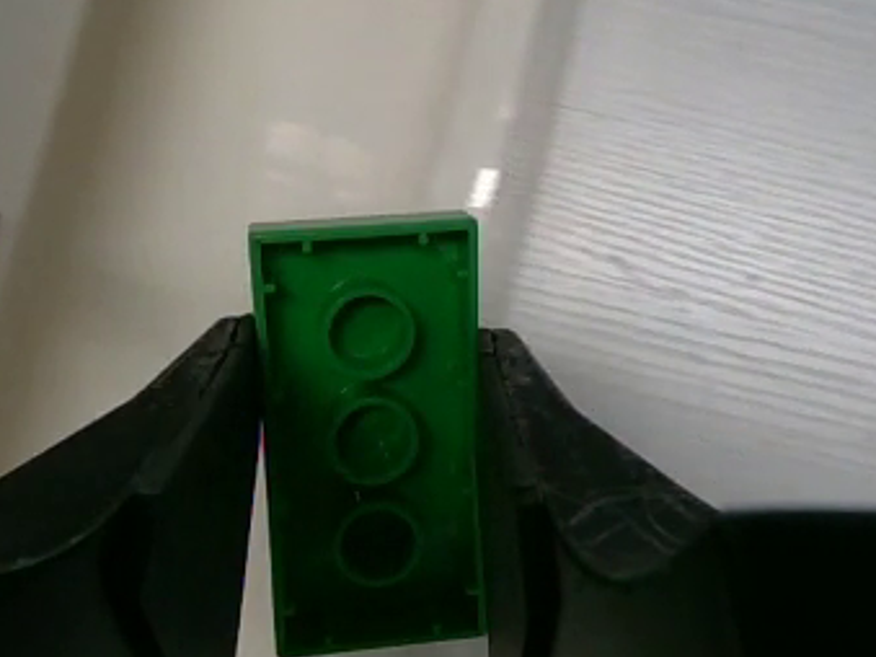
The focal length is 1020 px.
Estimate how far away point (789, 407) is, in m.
0.28
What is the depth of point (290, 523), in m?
0.15
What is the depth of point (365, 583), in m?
0.14
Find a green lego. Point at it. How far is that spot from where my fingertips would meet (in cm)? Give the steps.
Where the fingertips would meet: at (370, 349), depth ≈ 14.9 cm
Green lego: at (365, 303), depth ≈ 14.2 cm
Ahead = object depth - fingertip depth = 14.2 - 14.9 = -0.7 cm
Right of the fingertips ≈ 0.0 cm
Down from the fingertips ≈ -0.7 cm
Straight-line distance = √(ahead² + right² + down²) = √((-0.7)² + 0.0² + (-0.7)²) = 1.0 cm
